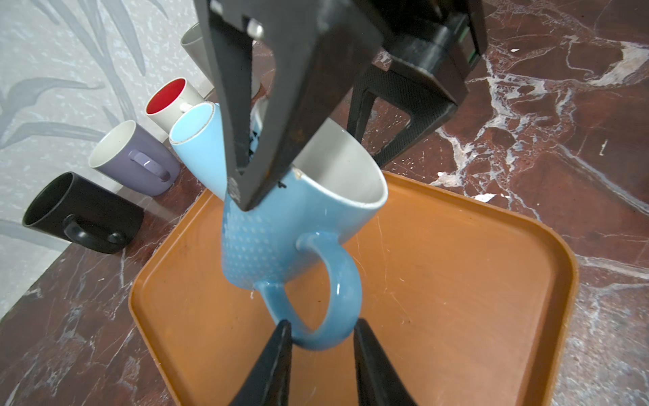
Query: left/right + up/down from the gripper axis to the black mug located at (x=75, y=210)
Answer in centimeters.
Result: Left: 31.7 cm; down: 5.3 cm.
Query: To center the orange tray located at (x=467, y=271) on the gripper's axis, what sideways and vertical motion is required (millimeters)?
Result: Right: 116 mm; down: 39 mm.
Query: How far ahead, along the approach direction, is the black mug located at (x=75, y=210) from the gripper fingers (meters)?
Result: About 0.201 m.
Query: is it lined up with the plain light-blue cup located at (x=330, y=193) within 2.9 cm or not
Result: No.
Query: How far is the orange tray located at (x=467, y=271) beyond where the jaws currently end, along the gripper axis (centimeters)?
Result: About 7.5 cm.
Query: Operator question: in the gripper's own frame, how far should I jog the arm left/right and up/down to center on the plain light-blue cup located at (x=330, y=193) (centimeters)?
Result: Right: 0.4 cm; up: 4.9 cm.
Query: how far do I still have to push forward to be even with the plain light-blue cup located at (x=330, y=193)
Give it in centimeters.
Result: About 2.2 cm.
